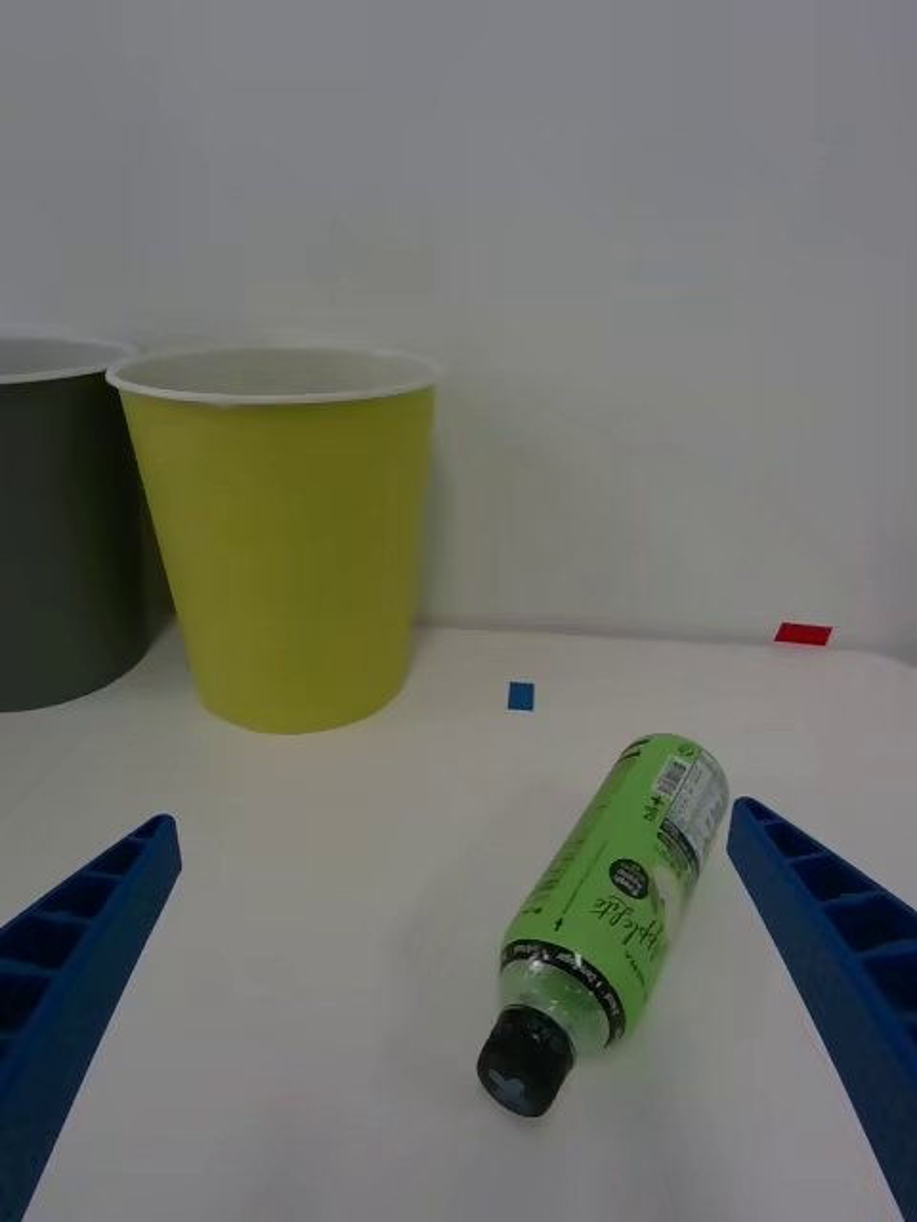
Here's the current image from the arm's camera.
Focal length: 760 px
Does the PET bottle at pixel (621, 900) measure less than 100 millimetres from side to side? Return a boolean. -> True
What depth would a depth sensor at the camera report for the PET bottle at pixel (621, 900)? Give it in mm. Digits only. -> 311
